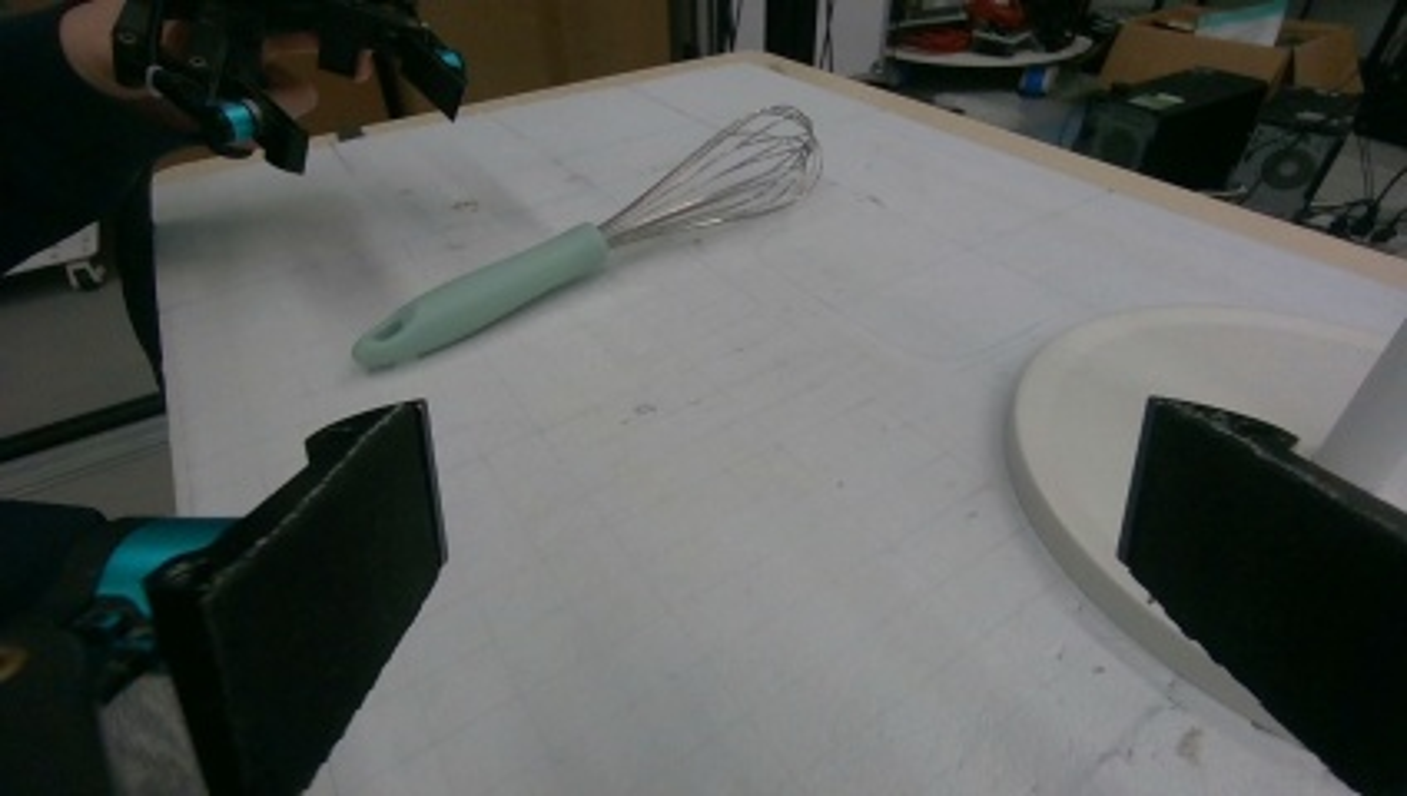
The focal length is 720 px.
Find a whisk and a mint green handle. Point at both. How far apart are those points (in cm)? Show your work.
Whisk: at (748, 174), depth ≈ 47.6 cm
Mint green handle: at (452, 310), depth ≈ 31.7 cm
Offset in the image plane ≈ 17.7 cm
Depth offset = 47.6 - 31.7 = 15.9 cm
Straight-line distance = √(offset in the image plane² + depth offset²) = √(17.7² + 15.9²) = 23.8 cm
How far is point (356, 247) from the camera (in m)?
0.410
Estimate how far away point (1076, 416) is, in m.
0.260
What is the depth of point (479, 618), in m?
0.214
